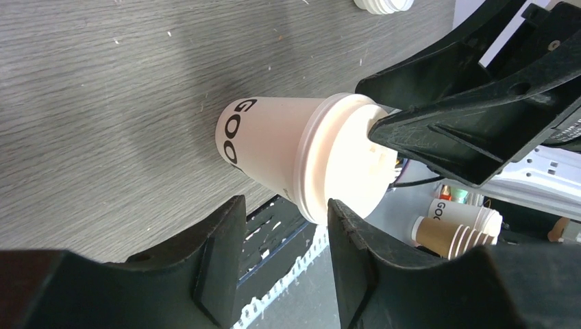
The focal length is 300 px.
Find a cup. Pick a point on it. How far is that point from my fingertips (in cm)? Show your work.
Where the fingertips would meet: pixel (285, 201), depth ≈ 14.9 cm
Cup: pixel (293, 140), depth ≈ 17.4 cm
Forward = object depth - fingertip depth = 17.4 - 14.9 = 2.5 cm
Right of the fingertips ≈ 0.4 cm
Down from the fingertips ≈ -3.3 cm
Straight-line distance = sqrt(forward^2 + right^2 + down^2) = sqrt(2.5^2 + 0.4^2 + (-3.3)^2) = 4.2 cm
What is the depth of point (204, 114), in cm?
23.2
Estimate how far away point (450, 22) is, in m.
0.579
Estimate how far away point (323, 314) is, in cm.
46.9
